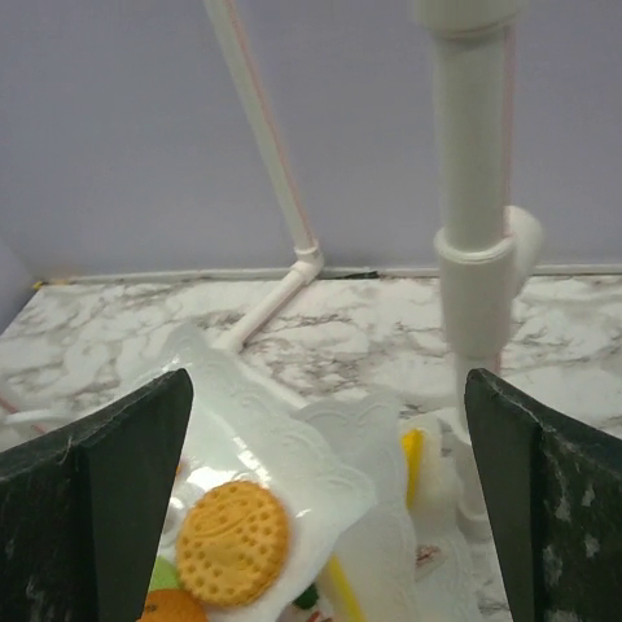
- State the lateral offset of the round brown cookie near 233,538 with respect to the gripper tips.
A: 40 mm to the left B: 40 mm to the right
- A
